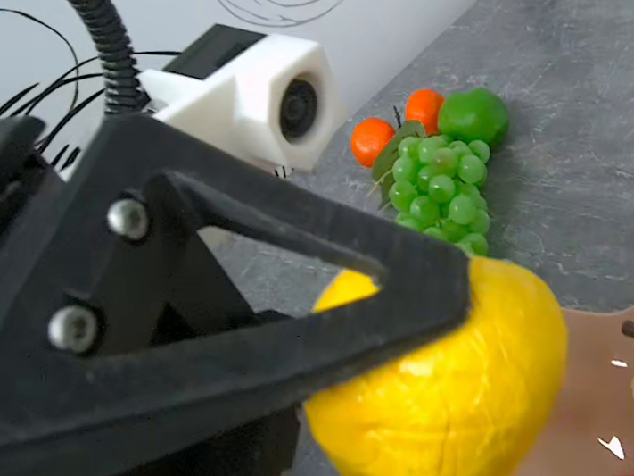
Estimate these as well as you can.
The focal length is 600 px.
Prompt: Is the yellow pear at 439,416 more than 60 mm from where the picture was taken? Write 1 for yes and 0 for no.
Response: 1

Prompt: Of point 275,11 and point 320,327, which one is farther from the camera?
Response: point 275,11

Prompt: Estimate the true distance between point 414,296 and the yellow pear at 439,416.
Response: 20 mm

